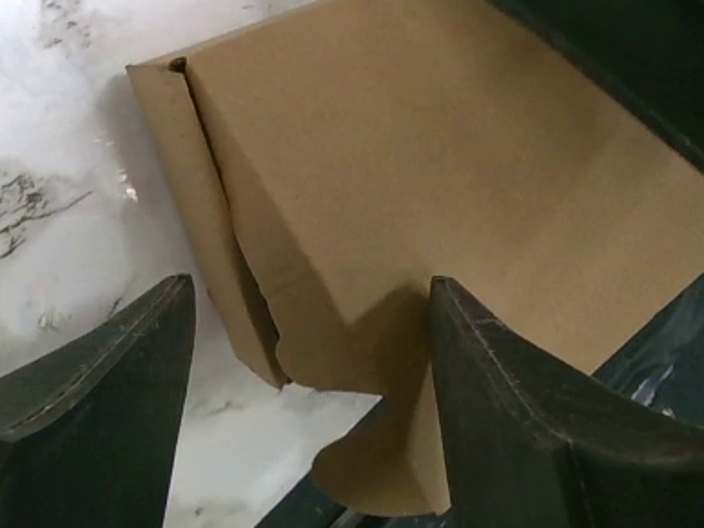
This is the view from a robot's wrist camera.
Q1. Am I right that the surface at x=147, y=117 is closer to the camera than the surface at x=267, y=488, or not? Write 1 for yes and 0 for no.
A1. 1

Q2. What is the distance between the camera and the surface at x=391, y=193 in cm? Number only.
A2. 15.4

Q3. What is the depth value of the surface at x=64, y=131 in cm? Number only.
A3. 16.1

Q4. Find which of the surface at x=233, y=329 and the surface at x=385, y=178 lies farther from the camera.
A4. surface at x=233, y=329

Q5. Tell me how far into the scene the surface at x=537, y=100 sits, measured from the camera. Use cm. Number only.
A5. 17.4

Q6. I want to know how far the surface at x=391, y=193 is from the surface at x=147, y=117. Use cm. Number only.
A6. 5.9

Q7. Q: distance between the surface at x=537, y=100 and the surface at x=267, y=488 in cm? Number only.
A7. 13.2

